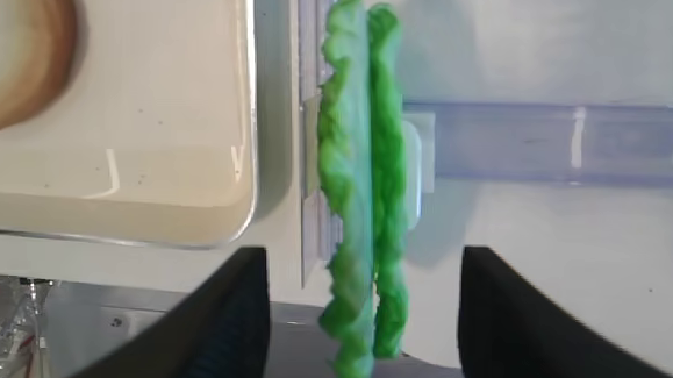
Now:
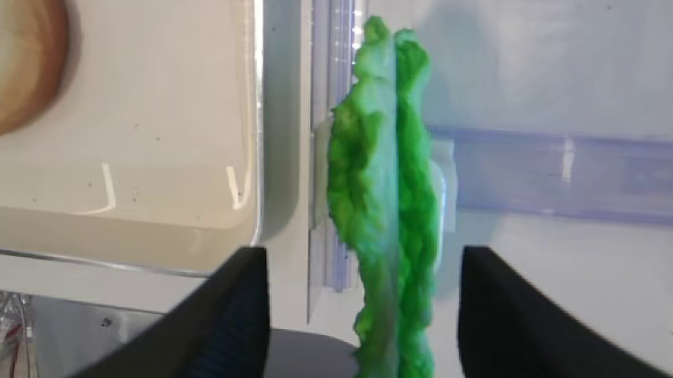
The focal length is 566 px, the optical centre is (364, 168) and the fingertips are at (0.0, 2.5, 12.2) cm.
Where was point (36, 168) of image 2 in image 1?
[47, 155]
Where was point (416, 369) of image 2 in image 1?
[391, 299]
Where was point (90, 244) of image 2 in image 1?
[97, 223]
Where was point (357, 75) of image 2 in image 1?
[328, 30]
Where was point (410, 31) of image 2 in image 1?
[387, 5]
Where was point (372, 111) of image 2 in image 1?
[341, 56]
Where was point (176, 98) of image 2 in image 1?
[176, 82]
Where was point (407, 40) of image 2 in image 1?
[381, 8]
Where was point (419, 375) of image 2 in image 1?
[394, 305]
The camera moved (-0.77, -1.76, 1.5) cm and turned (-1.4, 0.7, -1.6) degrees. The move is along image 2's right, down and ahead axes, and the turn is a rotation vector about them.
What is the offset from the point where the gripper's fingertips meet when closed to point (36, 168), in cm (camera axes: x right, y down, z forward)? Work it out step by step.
In image 1: (47, 155)
Lens distortion: small
Without the rotation = (47, 155) rotated by (1.4, -0.7, 1.6) degrees = (38, 132)
Shift in y = 132 − 168 = -36 px
Pixels from centre = 132 − 168 = -36 px
Depth = (focal length × move down − pixels from centre × move ahead) / shift = (566 × (-1.76) − (-36) × 1.5) / (-36) = (-996.16 − (-54)) / (-36) = -942.16 / (-36) = 26.2 cm
Right of the camera ≈ -15.0 cm
Down from the camera ≈ 0.0 cm
From the fingertips = (right, down, depth) − fingertips = (-15.0, 0.0, 26.2) − (0.0, 2.5, 12.2) = (-15.0, -2.5, 14.0) cm
Between the fingers? no
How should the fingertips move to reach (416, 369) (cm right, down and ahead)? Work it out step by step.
In image 1: (391, 299)
Lens distortion: small
Without the rotation = (391, 299) rotated by (1.4, -0.7, 1.6) degrees = (380, 285)
Shift in y = 285 − 369 = -84 px
Pixels from centre = 285 − 168 = 117 px
Depth = (focal length × move down − pixels from centre × move ahead) / shift = (566 × (-1.76) − 117 × 1.5) / (-84) = (-996.16 − 175.5) / (-84) = -1171.66 / (-84) = 13.9 cm
Right of the camera = (x − centre x) × depth / focal length = (416 − 364) × 13.9 / 566 = 1.3 cm
Down from the camera = (y − centre y) × depth / focal length = (369 − 168) × 13.9 / 566 = 4.9 cm
From the fingertips = (right, down, depth) − fingertips = (1.3, 4.9, 13.9) − (0.0, 2.5, 12.2) = (1.3, 2.4, 1.7) cm
Between the fingers? no
